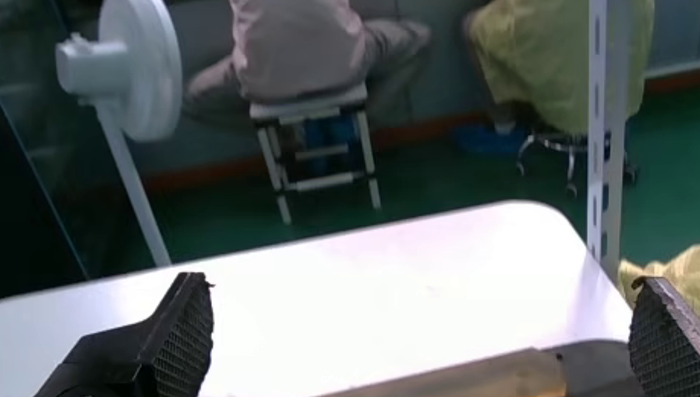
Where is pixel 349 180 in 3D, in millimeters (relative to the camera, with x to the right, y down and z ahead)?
(1, -59, 2322)

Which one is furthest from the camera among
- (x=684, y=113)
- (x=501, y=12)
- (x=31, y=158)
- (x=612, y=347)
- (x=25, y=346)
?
(x=684, y=113)

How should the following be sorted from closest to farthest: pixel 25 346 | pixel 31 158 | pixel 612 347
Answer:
pixel 612 347 < pixel 25 346 < pixel 31 158

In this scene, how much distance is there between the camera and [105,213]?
2.231m

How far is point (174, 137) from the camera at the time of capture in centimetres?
261.5

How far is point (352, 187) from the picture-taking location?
2.513 metres

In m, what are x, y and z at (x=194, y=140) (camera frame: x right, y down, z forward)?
(-0.599, -0.218, 2.635)

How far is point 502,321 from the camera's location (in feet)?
1.714

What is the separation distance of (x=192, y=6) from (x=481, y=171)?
117.9 cm

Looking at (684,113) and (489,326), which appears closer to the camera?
(489,326)

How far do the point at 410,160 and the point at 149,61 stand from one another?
1.322 metres

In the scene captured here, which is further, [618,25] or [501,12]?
[501,12]

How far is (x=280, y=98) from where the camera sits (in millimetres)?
2127

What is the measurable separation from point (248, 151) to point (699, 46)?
1.963 m

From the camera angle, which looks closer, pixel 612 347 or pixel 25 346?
pixel 612 347

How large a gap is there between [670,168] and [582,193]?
42.7 cm

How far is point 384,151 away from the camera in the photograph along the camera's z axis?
107.80 inches

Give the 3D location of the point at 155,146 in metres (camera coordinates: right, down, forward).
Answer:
(-0.741, -0.193, 2.622)

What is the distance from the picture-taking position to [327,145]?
2374 millimetres

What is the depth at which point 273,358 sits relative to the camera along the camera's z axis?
527mm

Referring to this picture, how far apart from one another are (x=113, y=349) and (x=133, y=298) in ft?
1.811

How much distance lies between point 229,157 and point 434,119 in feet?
2.757

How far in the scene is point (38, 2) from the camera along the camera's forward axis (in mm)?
2094
